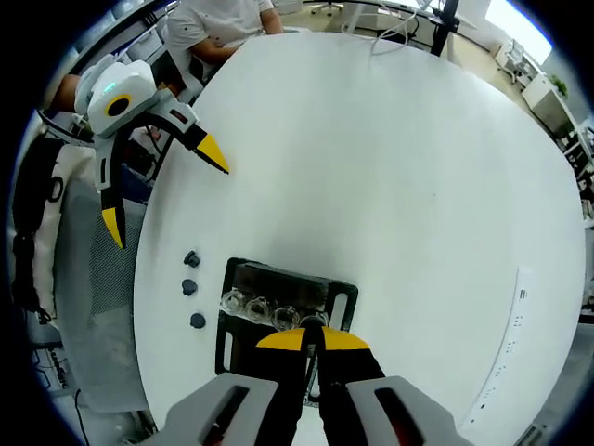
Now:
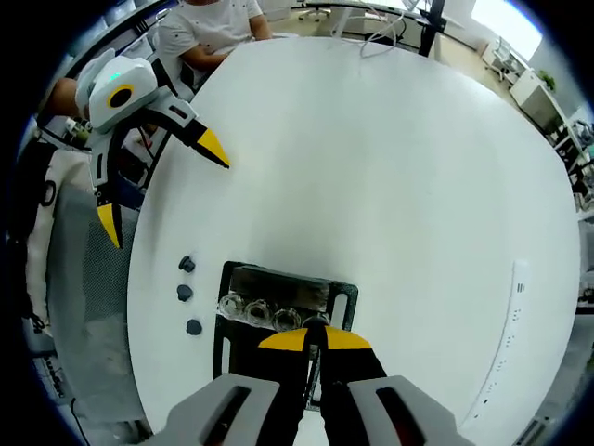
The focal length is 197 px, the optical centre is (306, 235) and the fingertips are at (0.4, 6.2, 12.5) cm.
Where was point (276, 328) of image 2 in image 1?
[275, 325]
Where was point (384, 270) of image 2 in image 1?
[387, 274]
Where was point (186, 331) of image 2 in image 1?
[190, 325]
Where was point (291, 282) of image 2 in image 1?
[292, 281]
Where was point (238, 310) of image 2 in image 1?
[240, 307]
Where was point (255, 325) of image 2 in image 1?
[255, 322]
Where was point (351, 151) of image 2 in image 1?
[358, 154]
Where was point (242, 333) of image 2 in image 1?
[244, 328]
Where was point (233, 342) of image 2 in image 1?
[235, 337]
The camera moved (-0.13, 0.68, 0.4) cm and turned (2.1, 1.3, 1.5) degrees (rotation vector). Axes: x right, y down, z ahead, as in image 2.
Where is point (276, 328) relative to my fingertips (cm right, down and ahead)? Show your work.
Same point in image 1: (275, 325)
Lens distortion: small
With the camera's turn undone = (275, 325) rotated by (-2.1, -1.3, -1.5) degrees = (272, 335)
Parallax in y = 335 − 328 = 7 px, too small to triangulate
Estimated depth ≈ 13.1 cm
Right of the camera ≈ -2.2 cm
Down from the camera ≈ 6.7 cm
Offset = (right, down, depth) − fingertips = (-2.2, 6.7, 13.1) − (0.4, 6.2, 12.5) = (-2.6, 0.5, 0.6) cm
Would closing now pinch that exact spot? maybe
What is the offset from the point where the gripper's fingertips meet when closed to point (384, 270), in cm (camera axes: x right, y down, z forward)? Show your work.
Same point in image 1: (387, 274)
Lens distortion: small
With the camera's turn undone = (387, 274) rotated by (-2.1, -1.3, -1.5) degrees = (384, 279)
Parallax in y = 279 − 270 = 9 px, too small to triangulate
Estimated depth ≈ 18.4 cm
Right of the camera ≈ 7.8 cm
Down from the camera ≈ 3.5 cm
Offset = (right, down, depth) − fingertips = (7.8, 3.5, 18.4) − (0.4, 6.2, 12.5) = (7.4, -2.7, 5.9) cm
Would closing now pinch that exact spot? no
